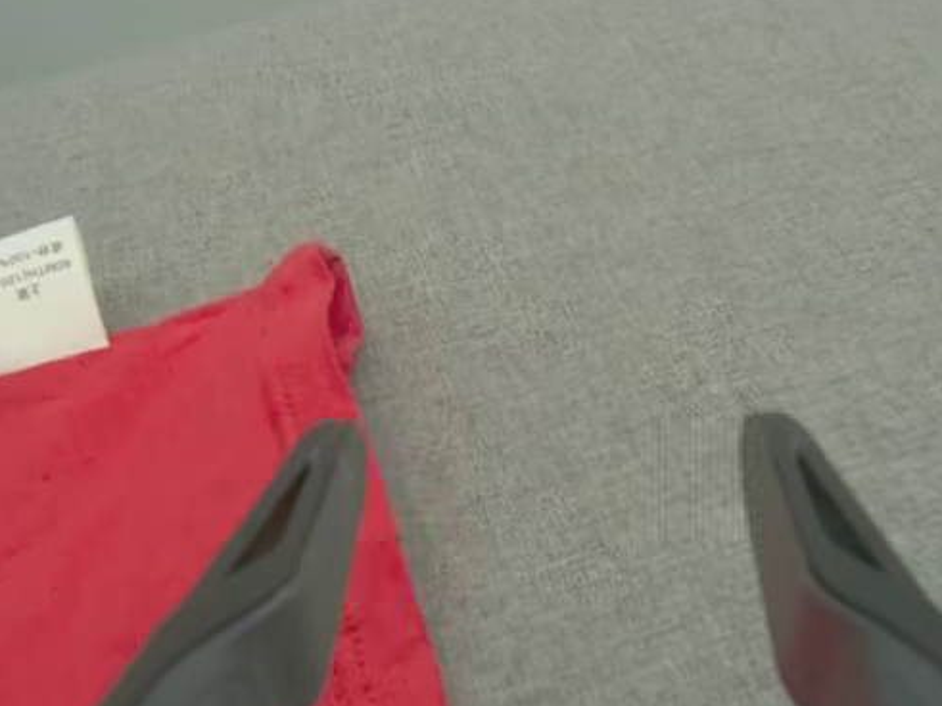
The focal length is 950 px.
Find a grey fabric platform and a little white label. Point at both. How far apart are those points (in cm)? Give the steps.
Grey fabric platform: pixel (827, 256), depth ≈ 23.4 cm
Little white label: pixel (33, 294), depth ≈ 21.5 cm
Difference across the image ≈ 18.8 cm
Depth difference = 23.4 − 21.5 = 1.9 cm
Distance = √(difference across the image² + depth difference²) = √(18.8² + 1.9²) = 18.9 cm
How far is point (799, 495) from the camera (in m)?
0.090
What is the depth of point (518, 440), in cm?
20.4
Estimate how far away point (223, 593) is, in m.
0.081
